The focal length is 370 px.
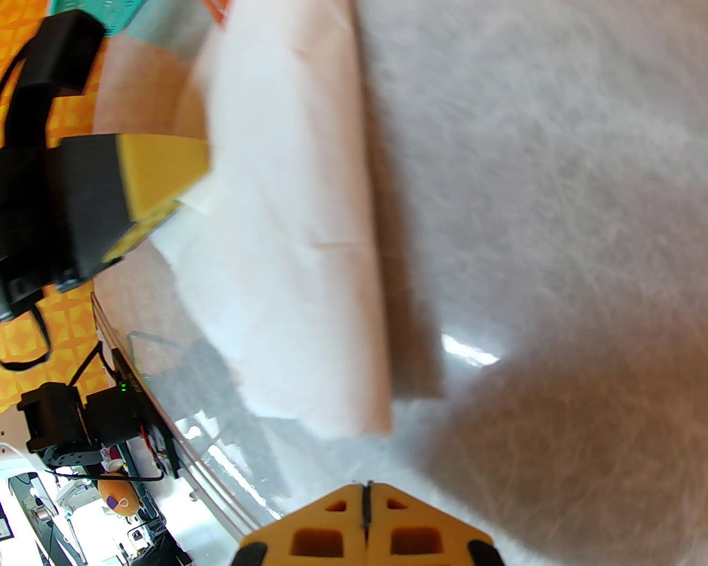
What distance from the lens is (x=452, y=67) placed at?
0.07 m

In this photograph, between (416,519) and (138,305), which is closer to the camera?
(416,519)

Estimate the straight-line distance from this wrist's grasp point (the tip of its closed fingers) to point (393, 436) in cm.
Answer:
1.7

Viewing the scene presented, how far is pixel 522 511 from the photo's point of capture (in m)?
0.08

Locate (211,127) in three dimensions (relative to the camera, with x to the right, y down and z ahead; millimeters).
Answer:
(-58, -68, 123)

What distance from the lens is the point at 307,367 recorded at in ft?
0.33

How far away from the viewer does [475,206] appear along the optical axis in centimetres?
7.1

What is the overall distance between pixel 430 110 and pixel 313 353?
0.07 m

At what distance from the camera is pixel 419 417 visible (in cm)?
9.2

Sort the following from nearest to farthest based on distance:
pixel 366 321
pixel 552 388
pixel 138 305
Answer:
pixel 552 388 < pixel 366 321 < pixel 138 305

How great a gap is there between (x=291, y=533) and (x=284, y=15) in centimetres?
12.9

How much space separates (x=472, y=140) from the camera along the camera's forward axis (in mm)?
68

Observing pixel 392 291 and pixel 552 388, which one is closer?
pixel 552 388

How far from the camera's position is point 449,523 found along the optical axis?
0.07m

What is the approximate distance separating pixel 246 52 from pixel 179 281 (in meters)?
0.12

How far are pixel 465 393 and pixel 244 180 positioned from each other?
0.09m

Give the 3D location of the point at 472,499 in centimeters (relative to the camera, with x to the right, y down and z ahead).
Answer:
(3.1, 5.2, 8.6)

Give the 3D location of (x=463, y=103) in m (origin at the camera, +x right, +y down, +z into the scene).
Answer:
(0.022, -0.042, 0.067)

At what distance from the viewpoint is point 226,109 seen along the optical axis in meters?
0.11

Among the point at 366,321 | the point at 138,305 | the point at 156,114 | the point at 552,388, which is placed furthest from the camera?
the point at 138,305

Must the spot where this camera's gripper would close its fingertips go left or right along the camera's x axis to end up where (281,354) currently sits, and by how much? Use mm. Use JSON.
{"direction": "left", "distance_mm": 25}

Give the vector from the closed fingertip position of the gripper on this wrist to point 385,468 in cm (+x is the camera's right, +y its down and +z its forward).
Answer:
(0.6, 0.1, 1.6)

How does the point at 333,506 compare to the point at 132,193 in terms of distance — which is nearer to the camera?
the point at 333,506

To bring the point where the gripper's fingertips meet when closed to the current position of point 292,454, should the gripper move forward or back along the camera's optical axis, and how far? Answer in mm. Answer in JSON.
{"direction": "forward", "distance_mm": 51}

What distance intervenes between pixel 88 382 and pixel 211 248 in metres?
0.64

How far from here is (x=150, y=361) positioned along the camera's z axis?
0.27 m

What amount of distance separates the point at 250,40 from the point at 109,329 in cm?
46.0
